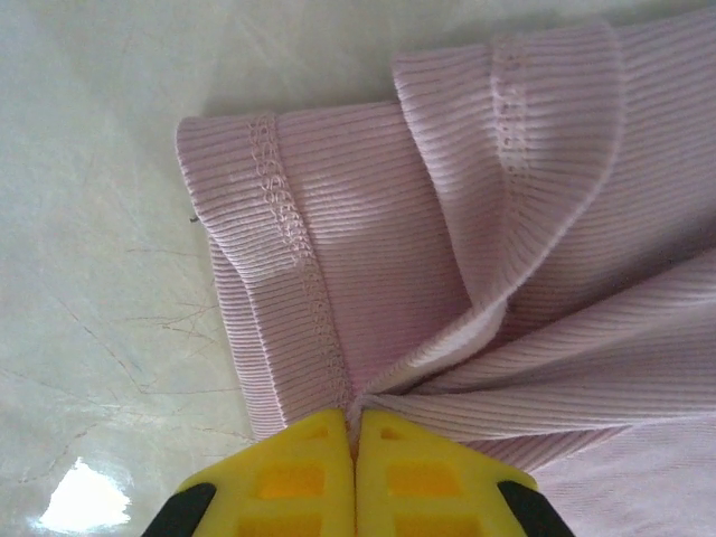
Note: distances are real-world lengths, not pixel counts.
Operator: How far is the spot at (665, 186) located from the spot at (119, 453)? Reply in plain English.
Robot: The Euclidean distance from the spot at (665, 186) to the spot at (119, 453) measures 178 mm.
Operator: Please identify which of the spot at (474, 58) and the spot at (119, 453) is nearest the camera. Reply in plain English.
Robot: In this photo, of the spot at (474, 58) and the spot at (119, 453), the one closer to the camera is the spot at (474, 58).
Operator: At what distance from the camera does the spot at (85, 91) appear? Reply in plain English.
Robot: Along the camera's viewing axis, the spot at (85, 91) is 85 mm out.
